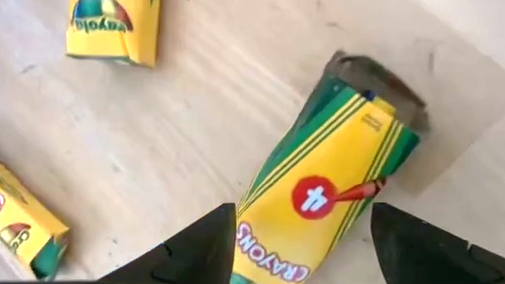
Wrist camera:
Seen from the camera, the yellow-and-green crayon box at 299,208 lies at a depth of 10.5 centimetres.
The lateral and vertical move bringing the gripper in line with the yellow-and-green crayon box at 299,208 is 0.2 centimetres left and 0.5 centimetres up.
